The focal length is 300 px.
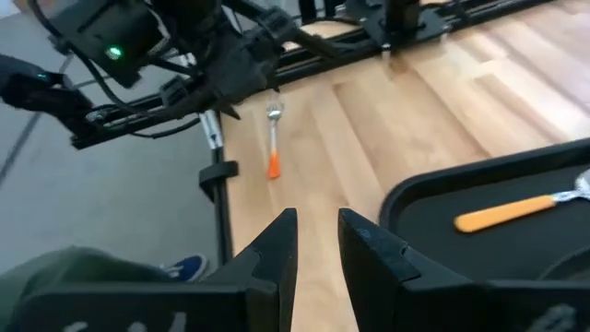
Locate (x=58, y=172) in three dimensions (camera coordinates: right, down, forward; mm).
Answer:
(-1497, 31, 1890)

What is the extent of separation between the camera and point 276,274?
2.44 inches

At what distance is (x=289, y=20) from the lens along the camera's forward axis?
0.33 m

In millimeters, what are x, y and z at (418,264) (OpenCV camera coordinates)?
(28, 21, 66)

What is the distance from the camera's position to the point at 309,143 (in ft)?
1.47

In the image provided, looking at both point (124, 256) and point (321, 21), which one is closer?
point (321, 21)

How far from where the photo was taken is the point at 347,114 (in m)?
0.47

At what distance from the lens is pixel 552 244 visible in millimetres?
290

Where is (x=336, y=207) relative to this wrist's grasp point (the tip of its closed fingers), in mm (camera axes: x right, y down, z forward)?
(42, 30, 262)

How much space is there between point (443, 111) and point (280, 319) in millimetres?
437

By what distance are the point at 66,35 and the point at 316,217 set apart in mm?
300

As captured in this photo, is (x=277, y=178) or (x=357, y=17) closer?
(x=277, y=178)

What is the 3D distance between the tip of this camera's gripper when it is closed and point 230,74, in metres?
0.23

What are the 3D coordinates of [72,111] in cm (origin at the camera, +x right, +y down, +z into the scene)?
(-38.2, -9.9, 51.3)

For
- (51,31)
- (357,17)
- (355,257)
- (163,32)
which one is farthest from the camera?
(357,17)

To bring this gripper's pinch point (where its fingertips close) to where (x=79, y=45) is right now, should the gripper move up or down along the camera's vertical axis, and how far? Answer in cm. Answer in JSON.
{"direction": "up", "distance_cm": 12.0}

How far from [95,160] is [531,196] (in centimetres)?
218.6

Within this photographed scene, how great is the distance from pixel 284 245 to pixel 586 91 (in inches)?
20.60

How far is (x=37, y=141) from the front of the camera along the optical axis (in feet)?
7.14

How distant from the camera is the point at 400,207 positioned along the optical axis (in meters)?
0.34

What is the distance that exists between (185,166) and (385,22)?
1.41 m

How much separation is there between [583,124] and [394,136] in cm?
22.4

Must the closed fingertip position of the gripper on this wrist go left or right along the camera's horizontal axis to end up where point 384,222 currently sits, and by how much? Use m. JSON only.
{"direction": "right", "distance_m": 0.088}

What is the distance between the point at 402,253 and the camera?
7.1cm

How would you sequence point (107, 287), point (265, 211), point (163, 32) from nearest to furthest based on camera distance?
point (107, 287) → point (163, 32) → point (265, 211)

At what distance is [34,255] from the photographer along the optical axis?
4.951ft
